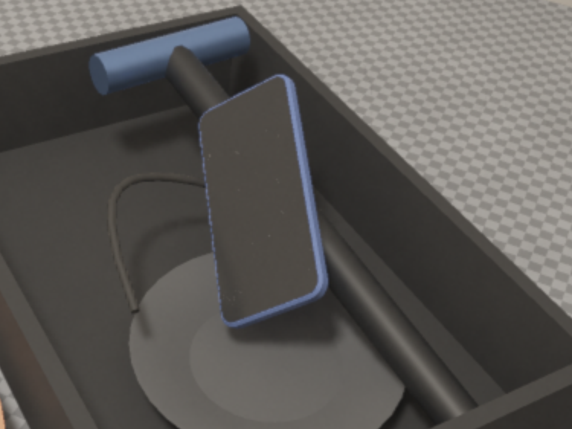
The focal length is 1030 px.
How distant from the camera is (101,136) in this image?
73.5 cm

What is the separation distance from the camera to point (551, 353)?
1.824 feet

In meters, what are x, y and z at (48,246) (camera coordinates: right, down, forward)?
(-0.151, 0.020, 0.644)

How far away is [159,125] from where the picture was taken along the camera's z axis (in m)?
0.753

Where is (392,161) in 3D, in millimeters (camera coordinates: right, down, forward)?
(65, -33, 634)

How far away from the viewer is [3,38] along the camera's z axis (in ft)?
2.697

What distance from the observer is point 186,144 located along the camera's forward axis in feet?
2.428

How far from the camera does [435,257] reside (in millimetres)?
621

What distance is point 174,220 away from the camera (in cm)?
67.7

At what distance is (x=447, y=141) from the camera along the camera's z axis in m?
0.786

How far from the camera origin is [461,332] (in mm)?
620
